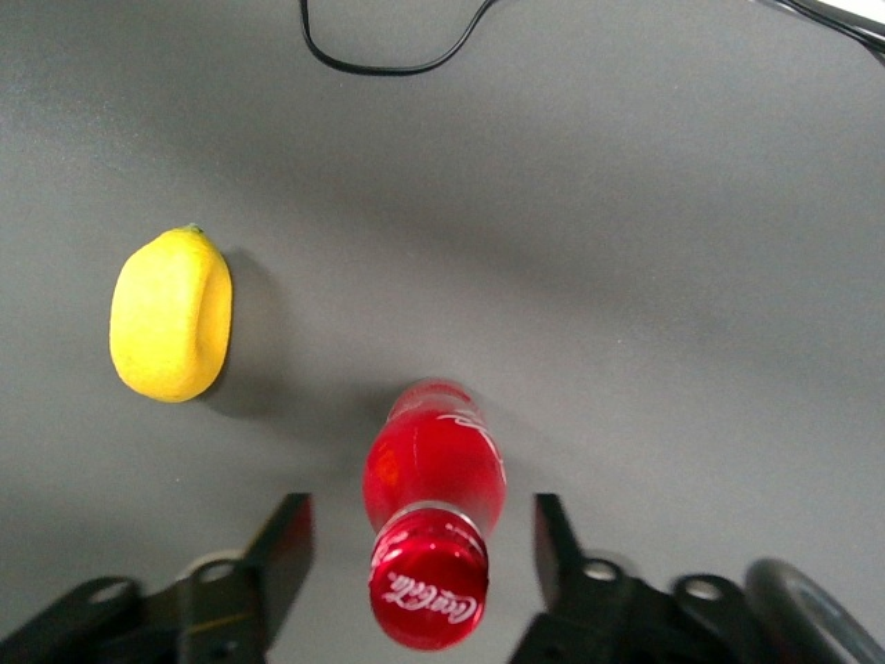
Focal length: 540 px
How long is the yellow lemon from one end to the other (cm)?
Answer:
8.0 centimetres
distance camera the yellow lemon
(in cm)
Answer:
23.5 centimetres
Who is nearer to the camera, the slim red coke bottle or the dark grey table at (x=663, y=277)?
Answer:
the slim red coke bottle
